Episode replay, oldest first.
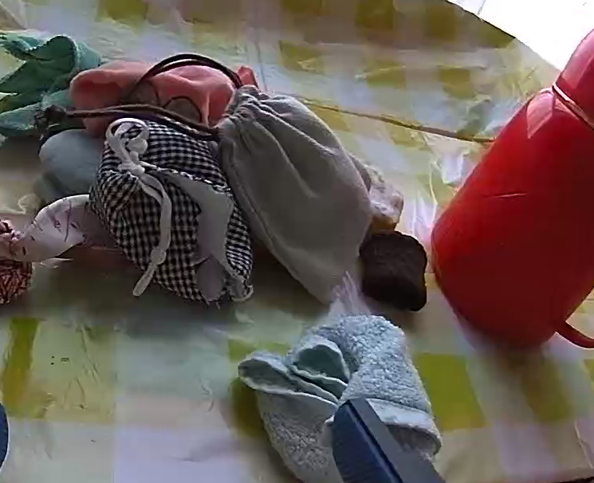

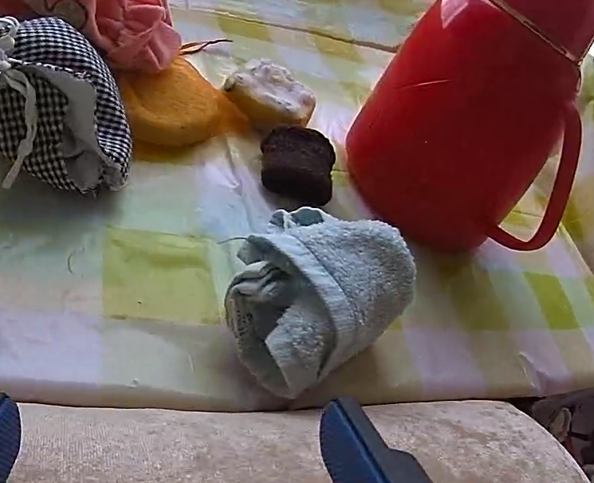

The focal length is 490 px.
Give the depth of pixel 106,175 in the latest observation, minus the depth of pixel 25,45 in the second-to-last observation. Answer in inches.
-2.7 inches.
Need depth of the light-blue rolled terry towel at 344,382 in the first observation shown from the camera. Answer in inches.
Around 8.3 inches.
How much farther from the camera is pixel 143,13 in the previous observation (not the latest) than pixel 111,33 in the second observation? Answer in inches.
9.0 inches.
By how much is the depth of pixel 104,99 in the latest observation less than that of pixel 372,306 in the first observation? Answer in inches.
3.1 inches.
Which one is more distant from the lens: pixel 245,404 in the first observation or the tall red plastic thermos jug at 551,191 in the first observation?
The tall red plastic thermos jug at 551,191 in the first observation.
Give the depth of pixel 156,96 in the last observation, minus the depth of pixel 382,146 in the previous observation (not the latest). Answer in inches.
-8.6 inches.
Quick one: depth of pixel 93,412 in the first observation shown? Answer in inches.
Around 7.6 inches.
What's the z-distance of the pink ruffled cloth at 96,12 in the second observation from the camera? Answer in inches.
Around 10.5 inches.
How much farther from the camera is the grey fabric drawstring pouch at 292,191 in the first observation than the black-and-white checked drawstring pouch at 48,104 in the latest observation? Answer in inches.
2.5 inches.
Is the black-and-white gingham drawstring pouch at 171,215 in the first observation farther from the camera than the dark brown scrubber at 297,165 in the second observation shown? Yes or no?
No.
